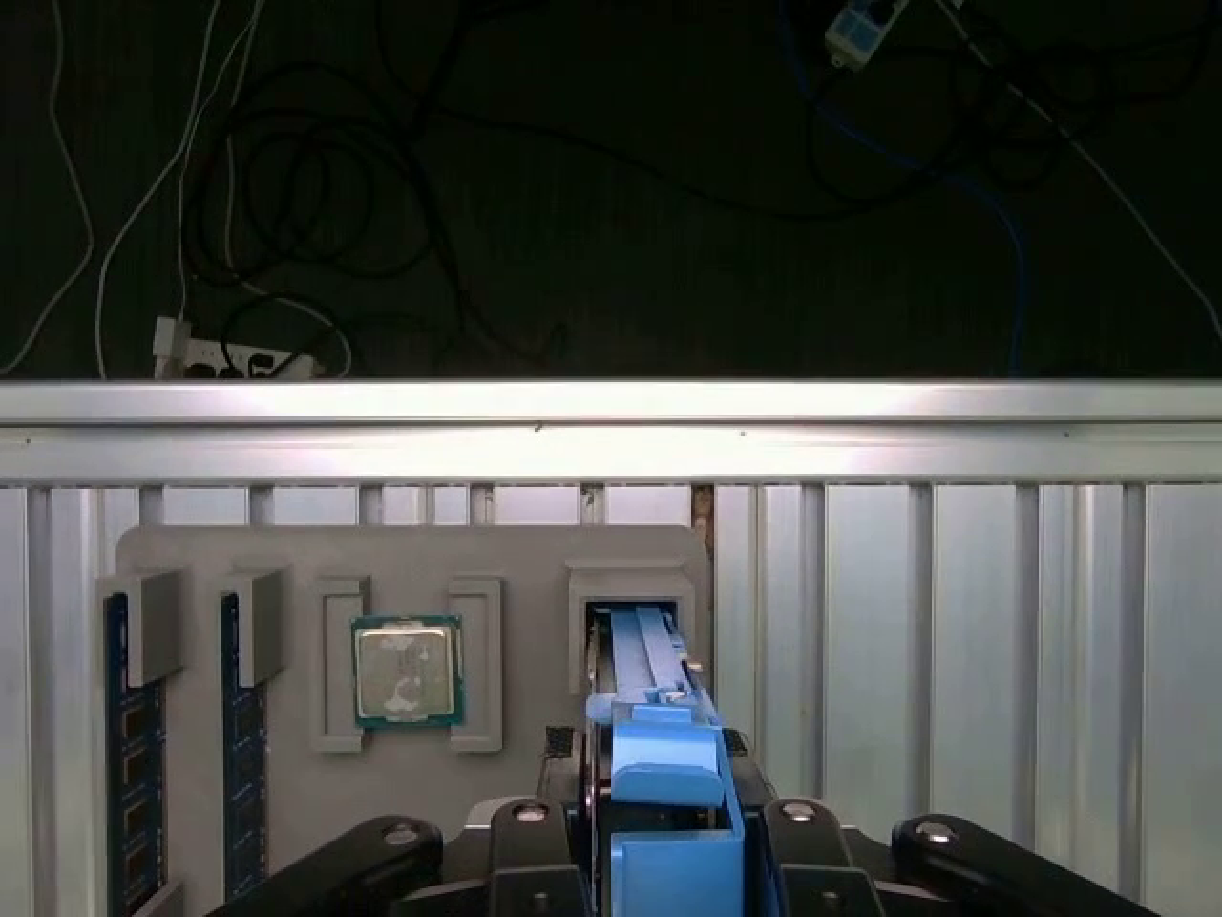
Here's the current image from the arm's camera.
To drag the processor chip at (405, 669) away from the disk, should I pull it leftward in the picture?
yes
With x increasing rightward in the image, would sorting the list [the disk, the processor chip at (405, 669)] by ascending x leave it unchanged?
no
